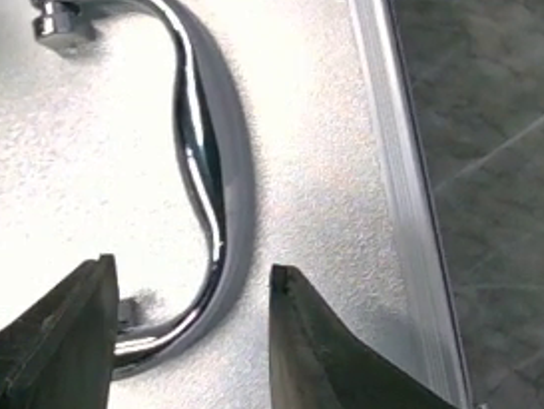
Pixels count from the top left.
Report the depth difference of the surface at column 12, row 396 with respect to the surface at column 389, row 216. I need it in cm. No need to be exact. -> -11 cm
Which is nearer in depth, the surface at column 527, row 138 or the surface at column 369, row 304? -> the surface at column 369, row 304
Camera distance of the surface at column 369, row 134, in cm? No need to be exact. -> 20 cm
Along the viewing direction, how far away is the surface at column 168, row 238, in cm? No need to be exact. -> 20 cm
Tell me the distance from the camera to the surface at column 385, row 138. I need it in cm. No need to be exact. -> 20 cm
